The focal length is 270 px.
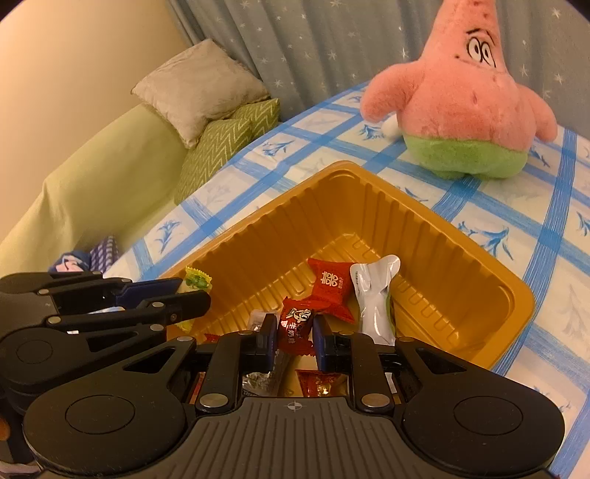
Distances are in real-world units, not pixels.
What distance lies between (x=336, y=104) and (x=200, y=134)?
621 millimetres

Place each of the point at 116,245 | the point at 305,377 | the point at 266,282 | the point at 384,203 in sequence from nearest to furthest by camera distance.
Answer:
the point at 305,377
the point at 384,203
the point at 266,282
the point at 116,245

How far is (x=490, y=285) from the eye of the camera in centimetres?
14.3

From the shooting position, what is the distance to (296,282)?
0.263 metres

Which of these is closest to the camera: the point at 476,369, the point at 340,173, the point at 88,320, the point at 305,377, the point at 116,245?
the point at 476,369

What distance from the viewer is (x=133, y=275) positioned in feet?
1.163

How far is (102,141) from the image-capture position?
87.6cm

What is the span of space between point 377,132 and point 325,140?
8.3 cm

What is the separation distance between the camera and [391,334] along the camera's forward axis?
0.594ft

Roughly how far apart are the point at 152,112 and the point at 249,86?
42.1cm

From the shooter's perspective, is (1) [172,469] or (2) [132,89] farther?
(2) [132,89]

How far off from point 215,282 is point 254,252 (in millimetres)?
45

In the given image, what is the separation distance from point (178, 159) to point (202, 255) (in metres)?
1.001

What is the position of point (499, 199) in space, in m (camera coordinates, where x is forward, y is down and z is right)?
(0.239, -0.062, 0.227)

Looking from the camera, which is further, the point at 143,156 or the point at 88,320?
the point at 143,156

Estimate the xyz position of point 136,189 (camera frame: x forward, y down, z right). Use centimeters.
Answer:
(100.4, -27.8, -66.4)

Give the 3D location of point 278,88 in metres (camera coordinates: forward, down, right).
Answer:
(0.958, -0.665, -0.064)

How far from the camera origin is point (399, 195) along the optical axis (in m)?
0.204

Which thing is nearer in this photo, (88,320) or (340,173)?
(88,320)

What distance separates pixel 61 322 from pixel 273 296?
0.191 meters

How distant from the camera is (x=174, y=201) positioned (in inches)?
43.66

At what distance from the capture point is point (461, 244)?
161 mm

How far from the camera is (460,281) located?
0.169m
